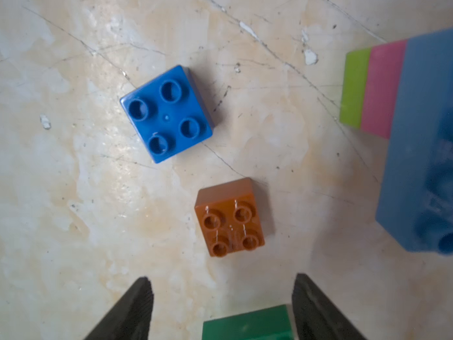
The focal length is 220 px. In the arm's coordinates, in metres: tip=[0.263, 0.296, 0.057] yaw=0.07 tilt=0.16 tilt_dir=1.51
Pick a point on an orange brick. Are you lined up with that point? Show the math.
Orange brick: pixel (230, 217)
Spot straight below the gripper: (219, 253)
Offset right in the picture ≈ 0.006 m
Offset up in the picture ≈ 0.019 m
Picture right, in the arm's axes = (cos(yaw), sin(yaw)) = (cos(0.07), sin(0.07)) = (0.998, 0.070)
Picture up, in the arm's axes = (-sin(yaw), cos(yaw)) = (-0.070, 0.998)
Move = offset right × picture right + offset up × picture up = 0.006 × (0.998, 0.070) + 0.019 × (-0.070, 0.998) = (0.005, 0.019) m
New position = tip + move = (0.263, 0.296) + (0.005, 0.019) = (0.268, 0.315) m
Distance to move = √(0.005² + 0.019²) = 0.01965 m
Lined up (within 0.02 m)? 0.01965 < 0.02, so yes
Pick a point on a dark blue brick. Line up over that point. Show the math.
Dark blue brick: pixel (167, 115)
Spot straight below the gripper: (219, 253)
Offset right in the picture ≈ -0.024 m
Offset up in the picture ≈ 0.069 m
Picture right, in the arm's axes = (cos(yaw), sin(yaw)) = (cos(0.07), sin(0.07)) = (0.998, 0.070)
Picture up, in the arm's axes = (-sin(yaw), cos(yaw)) = (-0.070, 0.998)
Move = offset right × picture right + offset up × picture up = -0.024 × (0.998, 0.070) + 0.069 × (-0.070, 0.998) = (-0.029, 0.067) m
New position = tip + move = (0.263, 0.296) + (-0.029, 0.067) = (0.234, 0.363) m
Distance to move = √((-0.029)² + 0.067²) = 0.073 m
Lined up before moving (within 0.02 m)? 0.073 ≥ 0.02, so no
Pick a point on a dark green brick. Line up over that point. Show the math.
Dark green brick: pixel (250, 339)
Spot straight below the gripper: (219, 253)
Offset right in the picture ≈ 0.020 m
Offset up in the picture ≈ -0.068 m
Picture right, in the arm's axes = (cos(yaw), sin(yaw)) = (cos(0.07), sin(0.07)) = (0.998, 0.070)
Picture up, in the arm's axes = (-sin(yaw), cos(yaw)) = (-0.070, 0.998)
Move = offset right × picture right + offset up × picture up = 0.020 × (0.998, 0.070) + (-0.068) × (-0.070, 0.998) = (0.025, -0.066) m
New position = tip + move = (0.263, 0.296) + (0.025, -0.066) = (0.288, 0.230) m
Distance to move = √(0.025² + (-0.066)²) = 0.071 m
Lined up before moving (within 0.02 m)? 0.071 ≥ 0.02, so no
